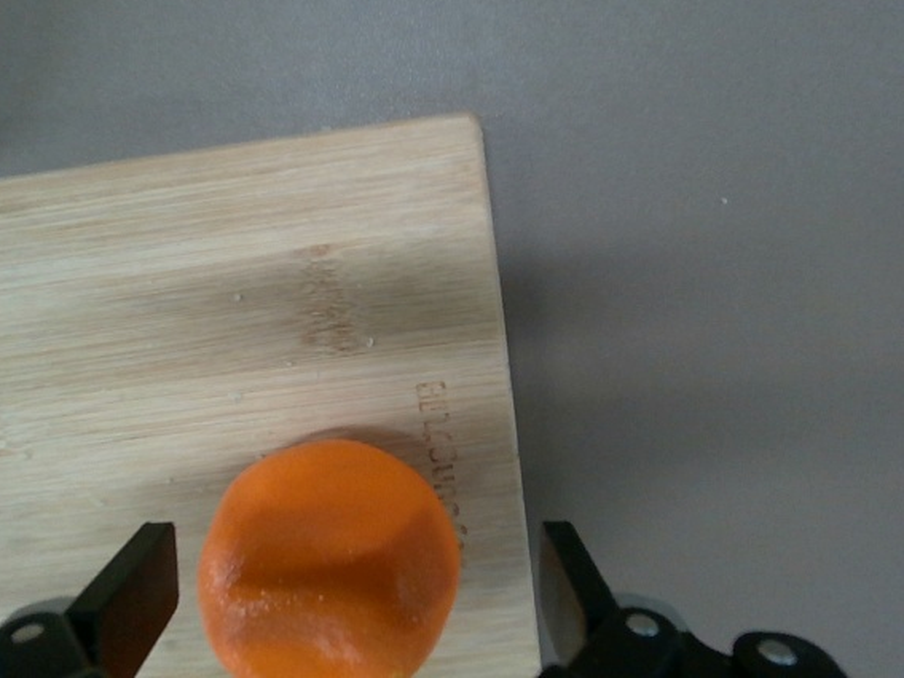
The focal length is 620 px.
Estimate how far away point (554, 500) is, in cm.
22.8
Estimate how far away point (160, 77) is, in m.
0.20
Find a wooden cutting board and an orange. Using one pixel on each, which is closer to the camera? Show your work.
Wooden cutting board: at (123, 327), depth ≈ 20.3 cm
Orange: at (332, 559), depth ≈ 15.3 cm
Compare the depths: 15.3 < 20.3
Closer to the camera: orange
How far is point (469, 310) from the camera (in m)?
0.20
